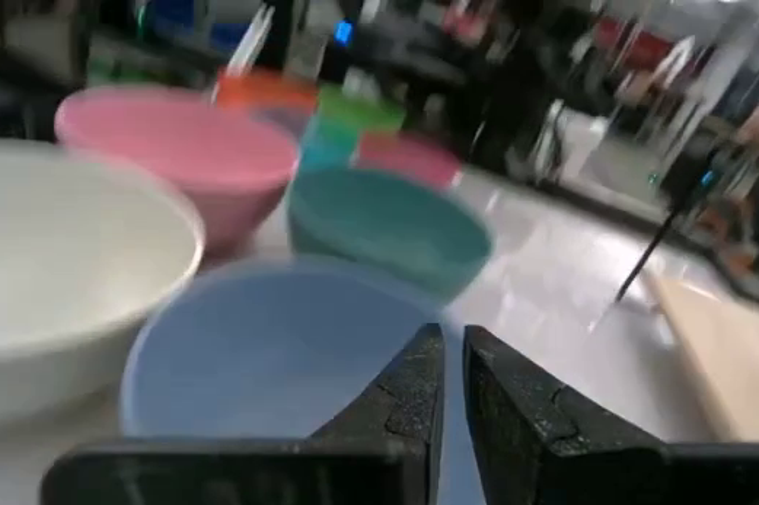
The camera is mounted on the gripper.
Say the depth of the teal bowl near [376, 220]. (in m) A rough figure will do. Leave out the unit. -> 0.39
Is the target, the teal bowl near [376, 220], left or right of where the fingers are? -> left
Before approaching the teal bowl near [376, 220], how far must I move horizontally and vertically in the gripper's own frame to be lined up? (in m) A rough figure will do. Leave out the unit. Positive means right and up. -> (-0.04, -0.05)
